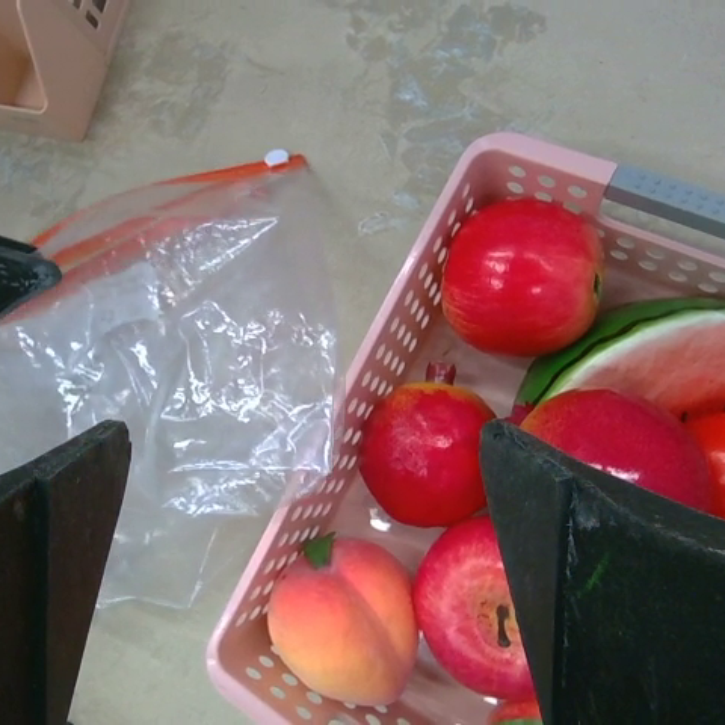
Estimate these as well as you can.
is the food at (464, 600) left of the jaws no
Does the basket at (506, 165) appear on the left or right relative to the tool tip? right
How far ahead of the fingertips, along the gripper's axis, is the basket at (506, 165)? 17.0 centimetres
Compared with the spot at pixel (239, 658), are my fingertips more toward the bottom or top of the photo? top
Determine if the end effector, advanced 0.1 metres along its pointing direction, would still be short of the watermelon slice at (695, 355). no
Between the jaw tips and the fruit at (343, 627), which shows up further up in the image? the jaw tips
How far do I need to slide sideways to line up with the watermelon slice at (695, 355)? right 17.2 centimetres
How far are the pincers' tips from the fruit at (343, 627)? 15.5 centimetres
